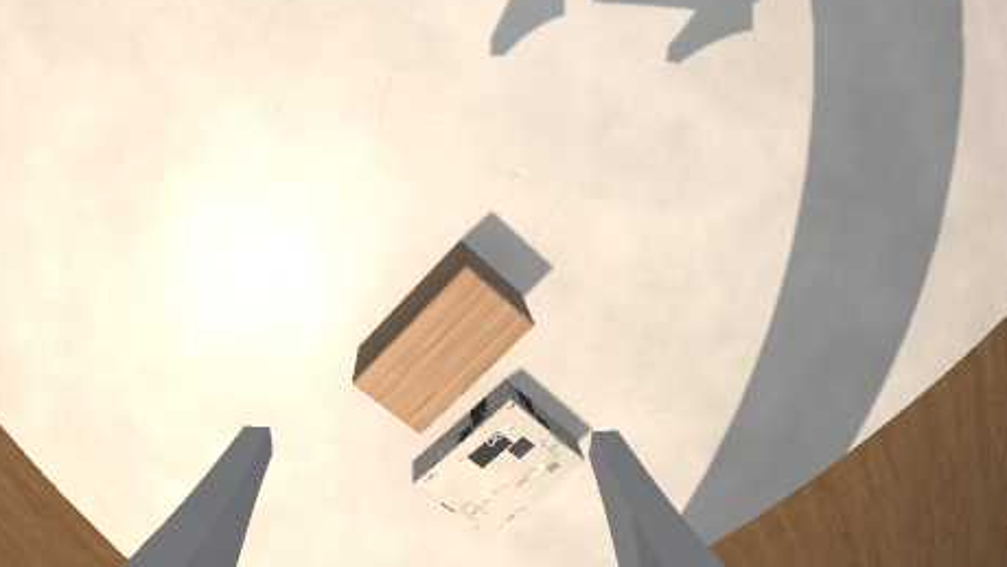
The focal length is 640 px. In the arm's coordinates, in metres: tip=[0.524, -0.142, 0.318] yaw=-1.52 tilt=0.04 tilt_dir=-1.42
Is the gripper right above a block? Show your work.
Block: pixel (441, 338)
Spot straight below the gripper: (420, 217)
Gap right in the picture ≈ 0.010 m
Gap up in the picture ≈ -0.053 m
Picture right, in the arm's axes = (cos(yaw), sin(yaw)) = (cos(-1.52), sin(-1.52)) = (0.051, -0.999)
Picture up, in the arm's axes = (-sin(yaw), cos(yaw)) = (0.999, 0.051)
Move = gap right * picture right + gap up * picture up = 0.010 * (0.051, -0.999) + (-0.053) * (0.999, 0.051) = (-0.052, -0.013) m
New position = tip + move = (0.524, -0.142) + (-0.052, -0.013) = (0.472, -0.155) m
Distance to move = sqrt((-0.052)^2 + (-0.013)^2) = 0.054 m
Lined up (within 0.02 m)? 0.054 >= 0.02, so no
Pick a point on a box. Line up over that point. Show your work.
Box: pixel (498, 460)
Spot straight below the gripper: (420, 217)
Gap right in the picture ≈ 0.047 m
Gap up in the picture ≈ -0.147 m
Picture right, in the arm's axes = (cos(yaw), sin(yaw)) = (cos(-1.52), sin(-1.52)) = (0.051, -0.999)
Picture up, in the arm's axes = (-sin(yaw), cos(yaw)) = (0.999, 0.051)
Move = gap right * picture right + gap up * picture up = 0.047 * (0.051, -0.999) + (-0.147) * (0.999, 0.051) = (-0.144, -0.054) m
New position = tip + move = (0.524, -0.142) + (-0.144, -0.054) = (0.380, -0.196) m
Distance to move = sqrt((-0.144)^2 + (-0.054)^2) = 0.154 m
Lined up before moving (within 0.02 m)? 0.154 >= 0.02, so no
